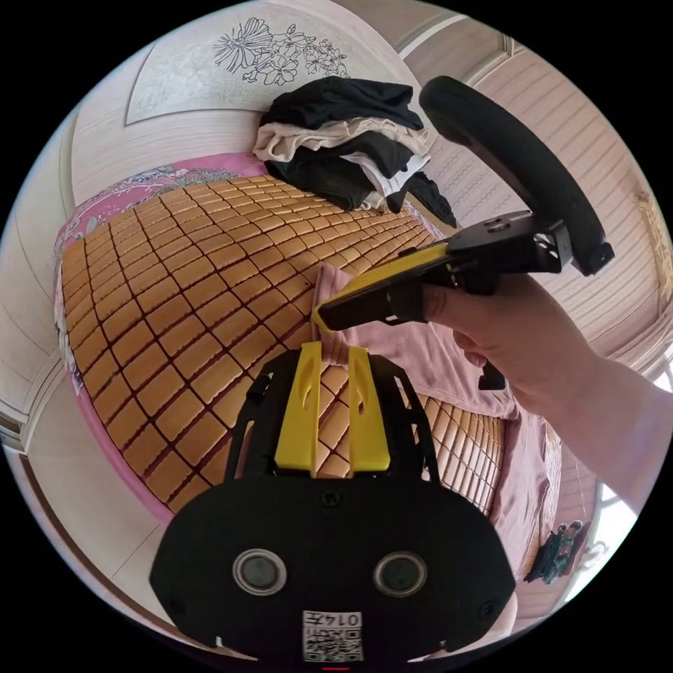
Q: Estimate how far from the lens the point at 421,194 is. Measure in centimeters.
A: About 93.3 cm
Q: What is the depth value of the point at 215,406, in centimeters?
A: About 15.4 cm
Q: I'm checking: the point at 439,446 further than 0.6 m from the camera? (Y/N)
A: N
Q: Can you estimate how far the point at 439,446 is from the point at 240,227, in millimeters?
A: About 451 mm
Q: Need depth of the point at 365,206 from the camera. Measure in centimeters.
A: About 44.1 cm
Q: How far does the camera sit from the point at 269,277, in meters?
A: About 0.237 m
